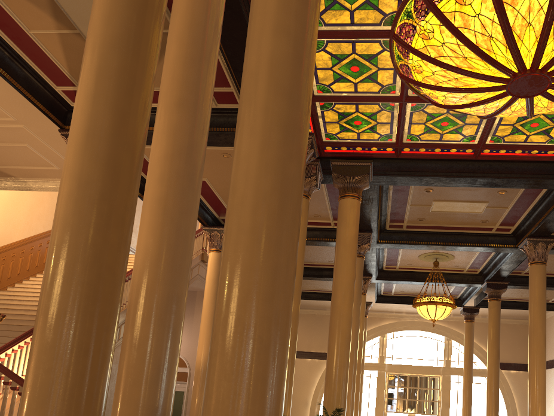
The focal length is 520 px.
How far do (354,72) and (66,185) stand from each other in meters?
4.90

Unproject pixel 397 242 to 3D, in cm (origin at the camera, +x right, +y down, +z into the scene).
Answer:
(285, 78, 1211)

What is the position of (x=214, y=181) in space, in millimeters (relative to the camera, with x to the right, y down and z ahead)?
(-1197, -489, 10499)

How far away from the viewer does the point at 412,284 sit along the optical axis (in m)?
17.1

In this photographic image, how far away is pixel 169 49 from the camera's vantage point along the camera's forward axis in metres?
3.80

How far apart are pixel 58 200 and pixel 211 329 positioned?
30.6ft

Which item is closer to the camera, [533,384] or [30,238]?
[533,384]

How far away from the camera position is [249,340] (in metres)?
2.13

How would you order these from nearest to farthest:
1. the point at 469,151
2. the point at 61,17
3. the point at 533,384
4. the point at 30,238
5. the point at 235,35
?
1. the point at 235,35
2. the point at 61,17
3. the point at 469,151
4. the point at 533,384
5. the point at 30,238

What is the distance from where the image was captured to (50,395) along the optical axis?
220 cm

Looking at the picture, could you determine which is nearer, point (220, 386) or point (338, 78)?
point (220, 386)

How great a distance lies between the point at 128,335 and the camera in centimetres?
312

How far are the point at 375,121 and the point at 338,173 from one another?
100cm

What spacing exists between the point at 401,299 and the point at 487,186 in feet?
35.9

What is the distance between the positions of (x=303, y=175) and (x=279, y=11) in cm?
78

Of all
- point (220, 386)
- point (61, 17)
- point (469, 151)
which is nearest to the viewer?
point (220, 386)

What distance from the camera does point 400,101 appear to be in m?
7.15

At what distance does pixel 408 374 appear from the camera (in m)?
22.1

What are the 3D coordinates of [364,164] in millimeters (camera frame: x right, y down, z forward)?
(1367, -673, 8291)

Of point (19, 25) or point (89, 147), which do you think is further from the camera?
point (19, 25)

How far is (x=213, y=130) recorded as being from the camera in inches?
317

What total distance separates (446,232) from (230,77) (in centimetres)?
682

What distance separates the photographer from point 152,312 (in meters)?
3.13
